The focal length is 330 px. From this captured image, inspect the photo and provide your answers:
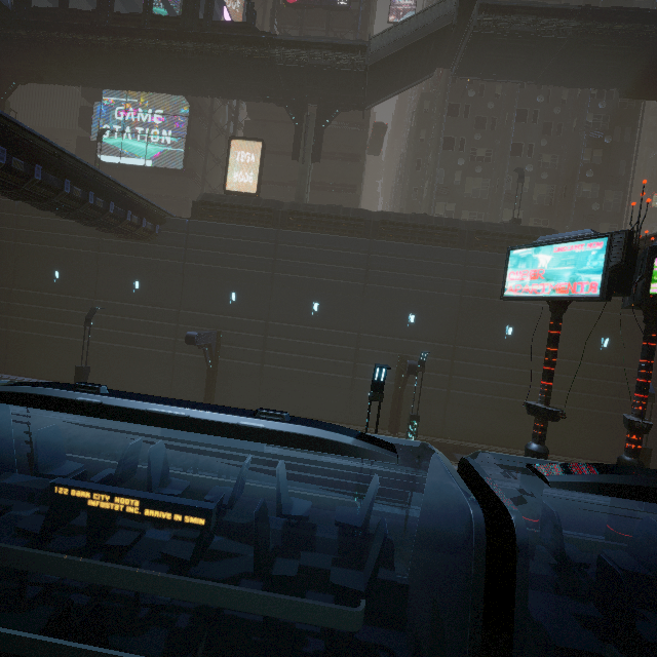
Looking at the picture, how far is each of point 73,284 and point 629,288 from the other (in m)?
28.6

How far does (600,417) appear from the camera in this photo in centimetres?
2002

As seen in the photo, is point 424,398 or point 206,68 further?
point 206,68

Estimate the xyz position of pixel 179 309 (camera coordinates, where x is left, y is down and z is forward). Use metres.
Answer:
(10.05, -1.28, 22.11)

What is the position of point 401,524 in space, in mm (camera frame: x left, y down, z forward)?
(-2503, 6669, 11203)

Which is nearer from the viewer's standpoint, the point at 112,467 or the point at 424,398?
the point at 112,467

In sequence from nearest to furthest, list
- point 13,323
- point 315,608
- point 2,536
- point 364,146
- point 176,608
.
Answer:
point 315,608, point 2,536, point 176,608, point 13,323, point 364,146

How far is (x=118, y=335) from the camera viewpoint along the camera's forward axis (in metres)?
22.0

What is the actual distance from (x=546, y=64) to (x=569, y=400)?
23.2 meters

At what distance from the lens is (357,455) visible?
4352 mm

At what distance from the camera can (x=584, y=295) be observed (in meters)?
7.69

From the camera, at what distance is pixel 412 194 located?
34562 mm

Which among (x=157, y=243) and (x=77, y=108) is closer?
(x=157, y=243)

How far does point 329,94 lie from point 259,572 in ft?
94.2

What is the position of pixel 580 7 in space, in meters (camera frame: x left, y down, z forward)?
(-15.16, -19.30, 19.77)

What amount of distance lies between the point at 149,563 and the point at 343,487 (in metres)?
9.99

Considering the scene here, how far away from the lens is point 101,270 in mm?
22203

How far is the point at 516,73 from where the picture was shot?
79.2 feet

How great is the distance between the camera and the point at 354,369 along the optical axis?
21.4 meters

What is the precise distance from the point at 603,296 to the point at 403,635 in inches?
312

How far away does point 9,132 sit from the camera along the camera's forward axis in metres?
11.7

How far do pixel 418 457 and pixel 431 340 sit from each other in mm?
7342

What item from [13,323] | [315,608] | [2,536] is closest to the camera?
[315,608]
